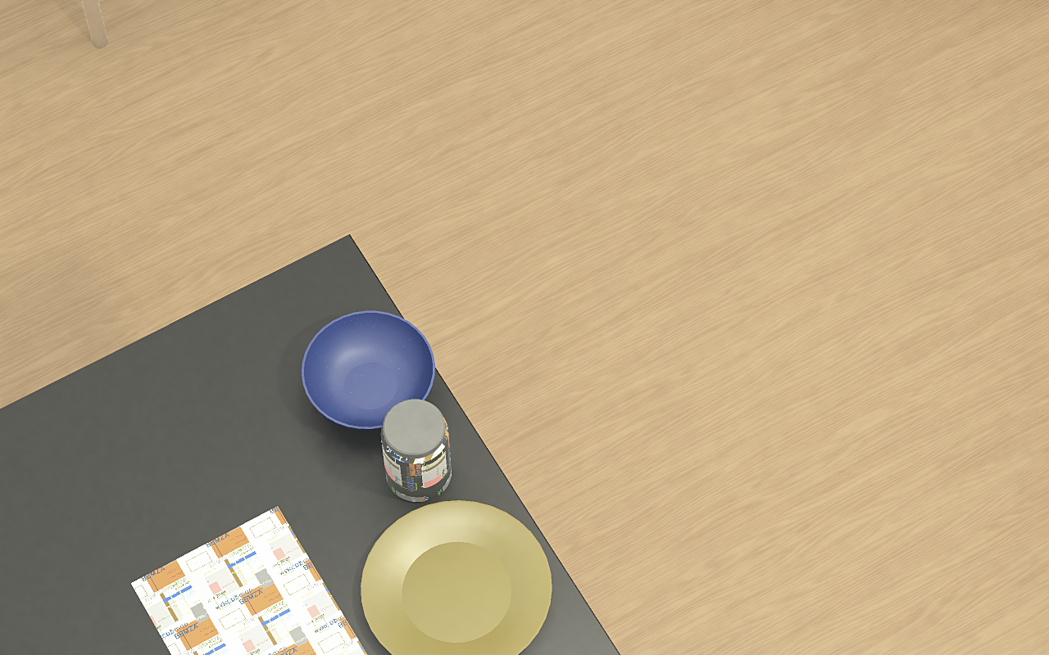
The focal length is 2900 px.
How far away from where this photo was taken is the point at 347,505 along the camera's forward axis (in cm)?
371.2

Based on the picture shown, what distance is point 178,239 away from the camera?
4869 mm

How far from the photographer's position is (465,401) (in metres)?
4.72

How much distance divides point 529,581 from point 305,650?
11.55 inches

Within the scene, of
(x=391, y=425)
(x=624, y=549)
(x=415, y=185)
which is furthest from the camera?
(x=415, y=185)

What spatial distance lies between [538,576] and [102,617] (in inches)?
21.68

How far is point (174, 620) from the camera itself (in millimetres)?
3639

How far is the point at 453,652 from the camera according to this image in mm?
3603

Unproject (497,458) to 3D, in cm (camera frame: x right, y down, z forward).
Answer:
(-4.3, 21.0, 466.6)

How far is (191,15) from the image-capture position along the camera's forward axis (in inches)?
200.29

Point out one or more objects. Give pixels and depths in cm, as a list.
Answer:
- plate (456, 582): 365.4 cm
- bowl (366, 368): 380.2 cm

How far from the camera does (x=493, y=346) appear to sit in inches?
187.54

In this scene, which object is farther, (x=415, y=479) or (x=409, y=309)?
(x=409, y=309)

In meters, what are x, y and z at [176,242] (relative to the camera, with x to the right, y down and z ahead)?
(-0.584, -0.142, 4.866)

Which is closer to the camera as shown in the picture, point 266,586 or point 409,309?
point 266,586

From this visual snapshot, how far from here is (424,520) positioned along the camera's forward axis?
3.68 m

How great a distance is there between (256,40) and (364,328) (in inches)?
54.21

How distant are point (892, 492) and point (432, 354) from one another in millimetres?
1144
